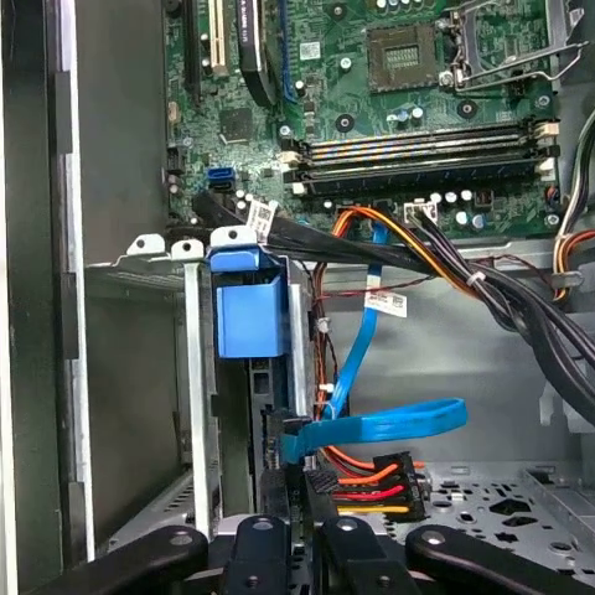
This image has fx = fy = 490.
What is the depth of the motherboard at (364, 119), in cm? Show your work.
Physical size ~ 24.4 cm
Edges: (167, 119), (555, 119)
Apparent size = 555 - 167 = 388 px
Depth = focal length * physical size / apparent size = 490 * 24.4 / 388 = 30.8 cm
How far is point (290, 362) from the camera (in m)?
0.189
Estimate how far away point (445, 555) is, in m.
0.102
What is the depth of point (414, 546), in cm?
10.6
